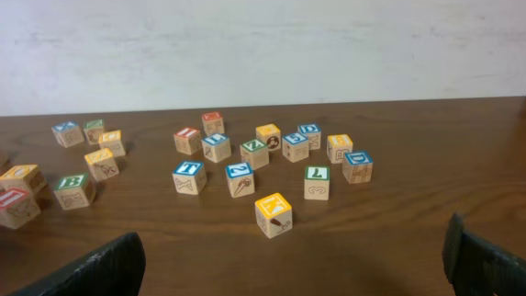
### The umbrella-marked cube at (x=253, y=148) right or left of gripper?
Left.

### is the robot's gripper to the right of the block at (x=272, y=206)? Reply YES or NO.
YES.

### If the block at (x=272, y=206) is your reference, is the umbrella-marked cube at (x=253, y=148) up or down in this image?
Up.

